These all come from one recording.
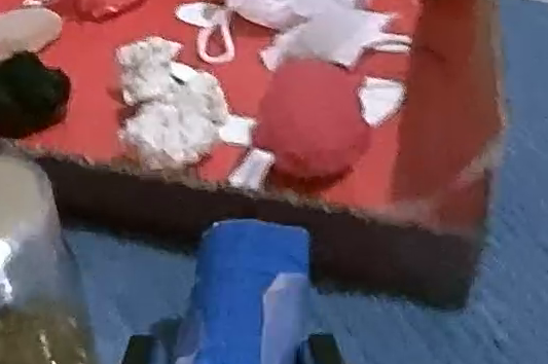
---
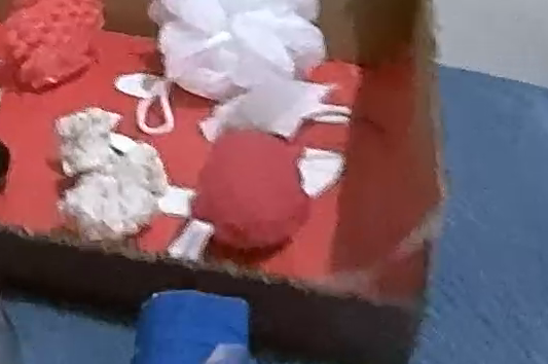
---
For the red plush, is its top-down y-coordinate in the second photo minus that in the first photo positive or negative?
positive
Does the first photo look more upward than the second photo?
no
